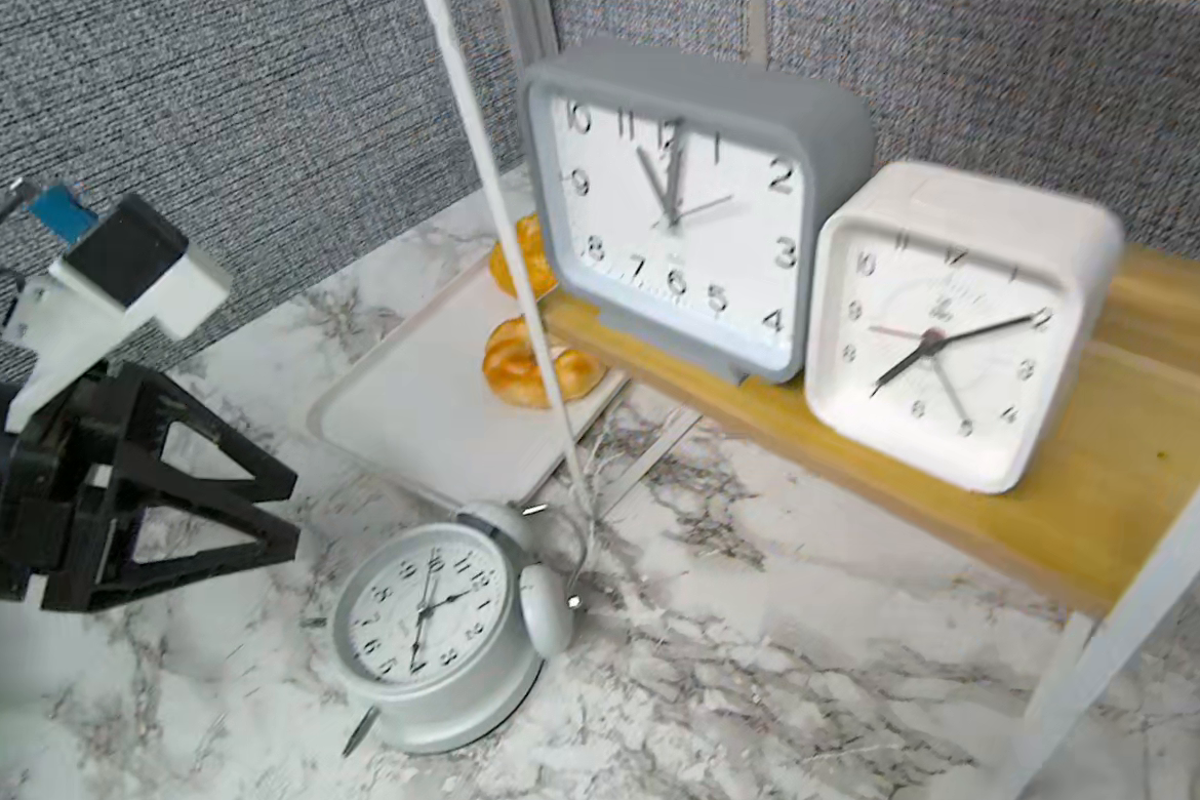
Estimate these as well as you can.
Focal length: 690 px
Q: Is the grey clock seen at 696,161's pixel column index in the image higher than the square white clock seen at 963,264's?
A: no
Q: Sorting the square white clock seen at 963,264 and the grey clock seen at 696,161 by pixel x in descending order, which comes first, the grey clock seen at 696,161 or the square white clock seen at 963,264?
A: the square white clock
